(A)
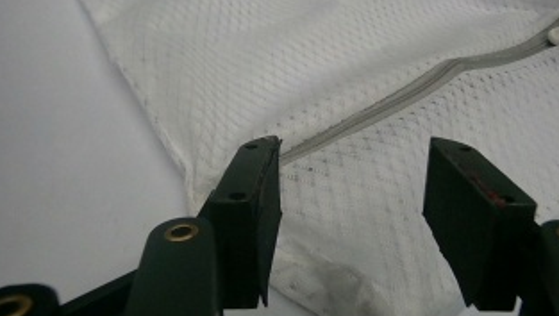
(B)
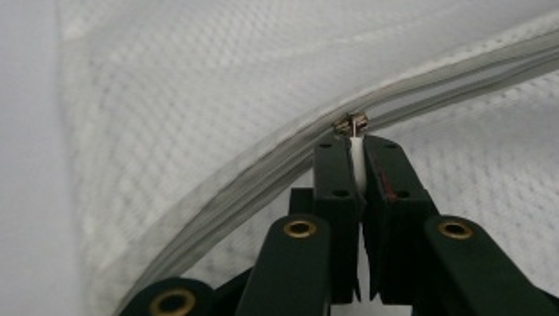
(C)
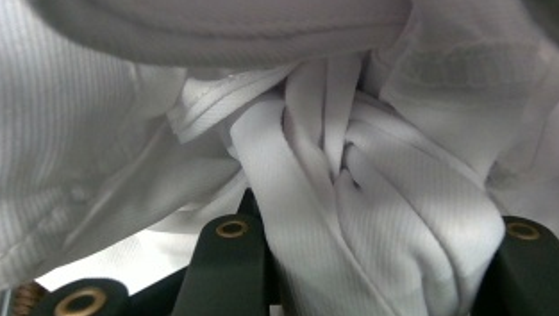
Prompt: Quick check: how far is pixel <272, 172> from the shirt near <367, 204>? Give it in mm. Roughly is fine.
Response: About 19mm

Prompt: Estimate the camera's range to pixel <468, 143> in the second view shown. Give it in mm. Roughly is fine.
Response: About 146mm

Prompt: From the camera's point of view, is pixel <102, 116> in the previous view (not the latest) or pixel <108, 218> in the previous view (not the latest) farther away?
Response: Pixel <102, 116> in the previous view (not the latest)

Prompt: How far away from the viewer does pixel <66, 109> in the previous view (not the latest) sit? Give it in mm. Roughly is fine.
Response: About 174mm

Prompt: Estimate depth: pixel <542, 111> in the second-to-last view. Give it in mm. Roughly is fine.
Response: About 152mm

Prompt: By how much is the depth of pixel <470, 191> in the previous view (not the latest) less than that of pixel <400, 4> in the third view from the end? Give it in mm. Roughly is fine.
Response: 128mm

